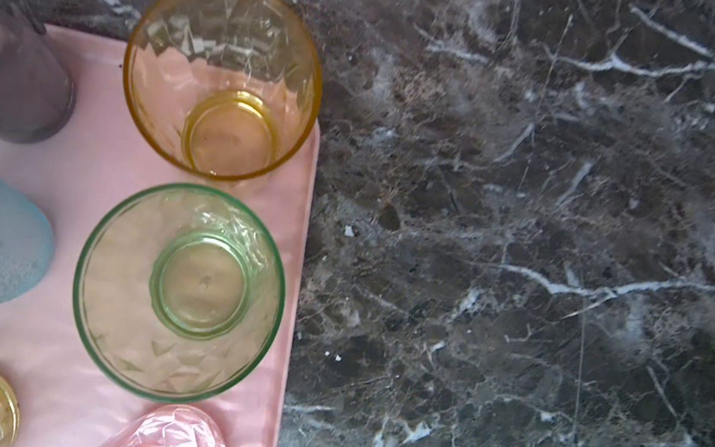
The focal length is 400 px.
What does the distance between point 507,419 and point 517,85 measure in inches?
8.89

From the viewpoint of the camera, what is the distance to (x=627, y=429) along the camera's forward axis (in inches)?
12.48

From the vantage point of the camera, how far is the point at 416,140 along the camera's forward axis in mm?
297

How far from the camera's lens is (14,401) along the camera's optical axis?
0.204 metres

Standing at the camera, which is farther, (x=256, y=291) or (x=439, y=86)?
(x=439, y=86)

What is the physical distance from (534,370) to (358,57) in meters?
0.241

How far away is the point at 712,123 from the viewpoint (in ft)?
1.212

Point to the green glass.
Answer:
(180,290)

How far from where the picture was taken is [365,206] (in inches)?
11.07

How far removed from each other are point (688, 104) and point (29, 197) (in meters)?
0.483

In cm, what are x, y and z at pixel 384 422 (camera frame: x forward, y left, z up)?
(26.8, -1.6, -12.5)

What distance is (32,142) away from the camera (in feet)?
0.730

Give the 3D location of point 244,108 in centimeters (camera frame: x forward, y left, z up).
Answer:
(26.0, 7.5, 6.9)

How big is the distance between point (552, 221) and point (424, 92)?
129 mm

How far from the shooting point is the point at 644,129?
1.151 feet

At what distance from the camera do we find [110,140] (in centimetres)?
23.7

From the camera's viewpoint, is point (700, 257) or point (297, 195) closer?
point (297, 195)

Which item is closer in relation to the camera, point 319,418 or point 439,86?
point 319,418
